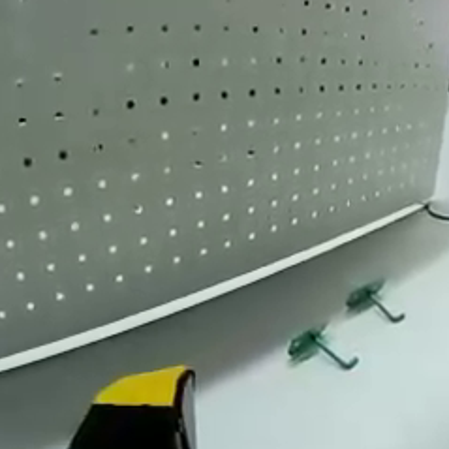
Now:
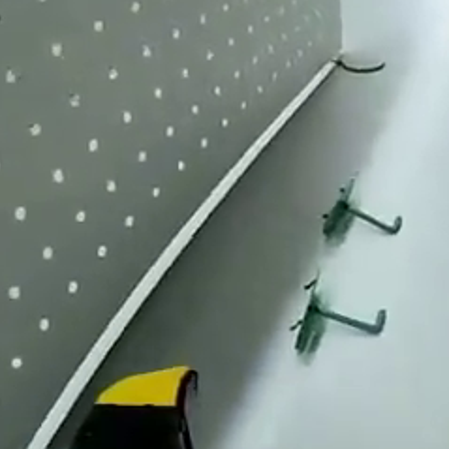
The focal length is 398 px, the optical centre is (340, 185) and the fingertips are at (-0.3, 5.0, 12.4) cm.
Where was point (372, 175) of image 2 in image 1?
[404, 284]
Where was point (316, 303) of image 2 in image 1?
[317, 336]
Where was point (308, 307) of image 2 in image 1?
[308, 334]
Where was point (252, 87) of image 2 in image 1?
[326, 205]
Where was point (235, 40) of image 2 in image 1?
[321, 167]
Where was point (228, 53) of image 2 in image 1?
[312, 174]
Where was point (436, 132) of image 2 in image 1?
out of view
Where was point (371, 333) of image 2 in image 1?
[344, 368]
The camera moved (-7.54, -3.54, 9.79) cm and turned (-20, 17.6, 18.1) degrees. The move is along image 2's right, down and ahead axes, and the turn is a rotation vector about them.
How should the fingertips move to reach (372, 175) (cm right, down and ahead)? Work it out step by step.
Same point in image 1: (404, 284)
Lens distortion: small
Corrected for the turn = (404, 284) rotated by (20, -17.6, -18.1) degrees = (287, 139)
Shift in x = 287 - 372 = -85 px
Pixels from centre = 287 - 340 = -53 px
Depth = (focal length · move right - pixels from centre · move ahead) / shift = (398 · (-7.54) - (-53) · 9.79) / (-85) = (-3000.92 - (-518.87)) / (-85) = -2482.05 / (-85) = 29.2 cm
Right of the camera = (x - centre x) · depth / focal length = (372 - 340) · 29.2 / 398 = 2.3 cm
Down from the camera = (y - centre y) · depth / focal length = (175 - 185) · 29.2 / 398 = -0.7 cm
Offset = (right, down, depth) - fingertips = (2.3, -0.7, 29.2) - (-0.3, 5.0, 12.4) = (2.6, -5.7, 16.8) cm
Between the fingers? no
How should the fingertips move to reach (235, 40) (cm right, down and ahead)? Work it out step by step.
Same point in image 1: (321, 167)
Lens distortion: too large to triangulate
Depth by eye ≈ 26.1 cm
Right of the camera ≈ -7.4 cm
Down from the camera ≈ -10.3 cm
Offset = (right, down, depth) - fingertips = (-7.4, -10.3, 26.1) - (-0.3, 5.0, 12.4) = (-7.1, -15.3, 13.7) cm
Between the fingers? no
